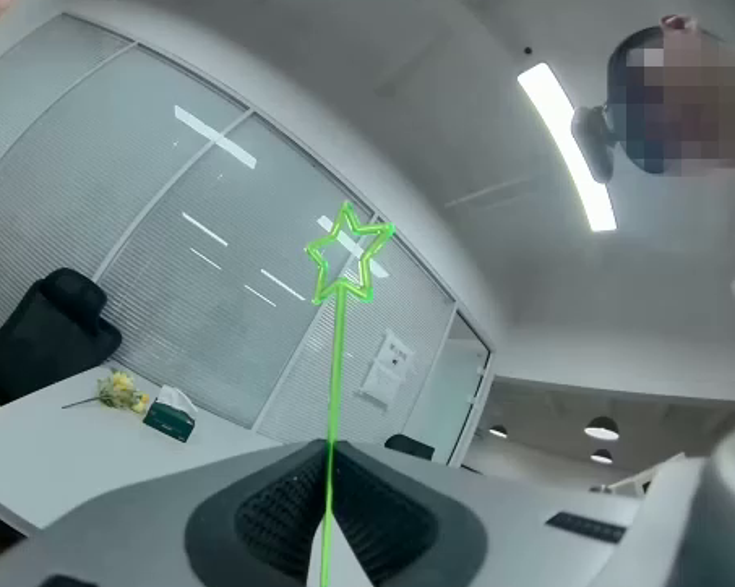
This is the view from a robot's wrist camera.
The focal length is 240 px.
Is the point at (218, 368) nearer than 250cm to the camera or not? yes
I'd like the distance from the camera to the point at (112, 396). Measure in centimeters. Reply in plain English. The camera's distance to the point at (112, 396) comes out to 44.6cm.
At what distance from the camera does the point at (276, 441) appear in centimeters? Reply in plain English. The scene depth at the point at (276, 441) is 114.2cm.
Please compute the straight-line distance between the point at (154, 420) and the point at (109, 266). Measure in centimeters. Reply in plain English. Taking depth into account, the point at (154, 420) and the point at (109, 266) are 81.7cm apart.
depth from camera for the point at (286, 106)
Measure in centimeters. Reply in plain English. In camera coordinates, the point at (286, 106) has a depth of 147.3cm.
Where along the depth axis is the point at (169, 190), counting from the camera in centimeters? Reply in plain English. From where the picture was taken, the point at (169, 190) is about 98.8cm away.
